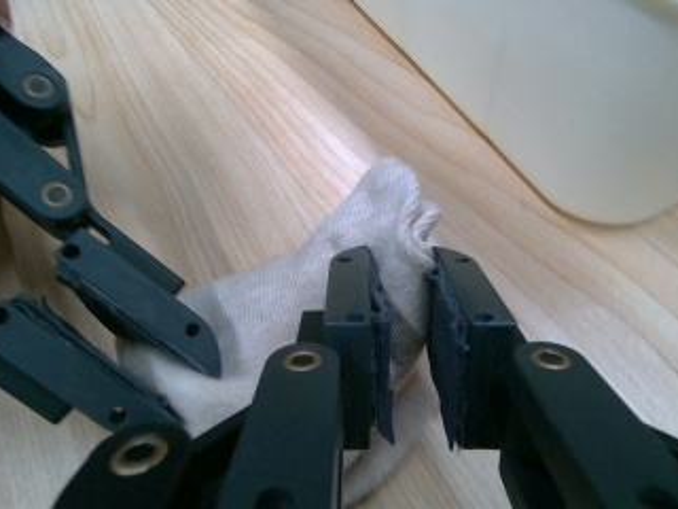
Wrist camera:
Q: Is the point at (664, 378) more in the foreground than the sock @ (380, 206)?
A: no
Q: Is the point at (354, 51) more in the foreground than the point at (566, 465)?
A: no
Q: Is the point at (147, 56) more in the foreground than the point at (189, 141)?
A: no
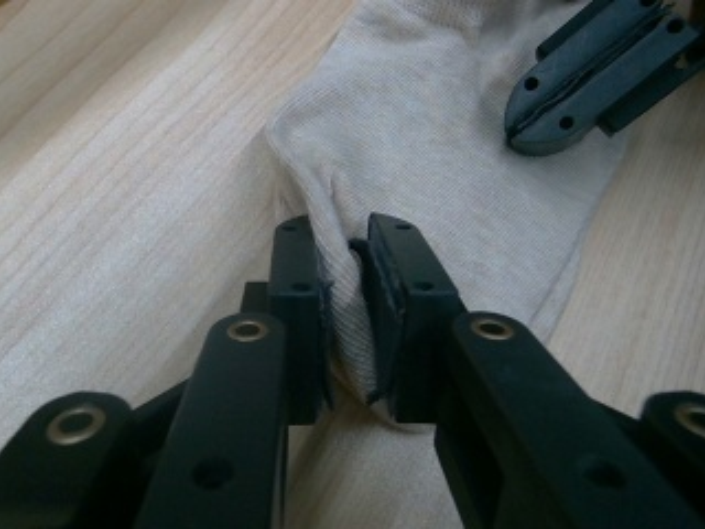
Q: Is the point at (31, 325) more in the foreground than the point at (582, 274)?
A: yes
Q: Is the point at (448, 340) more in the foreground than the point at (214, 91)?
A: yes
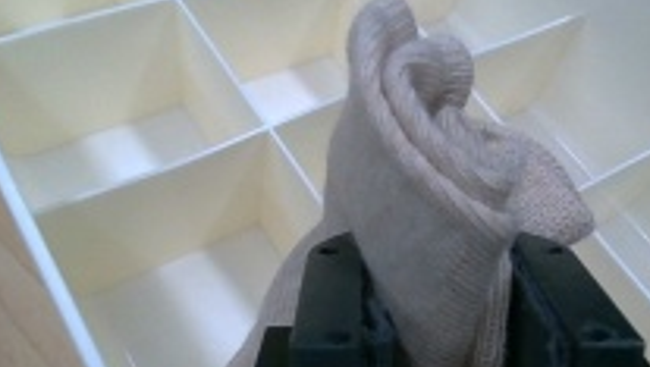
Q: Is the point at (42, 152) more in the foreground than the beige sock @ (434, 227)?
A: no
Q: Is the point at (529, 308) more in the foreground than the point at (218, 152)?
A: yes
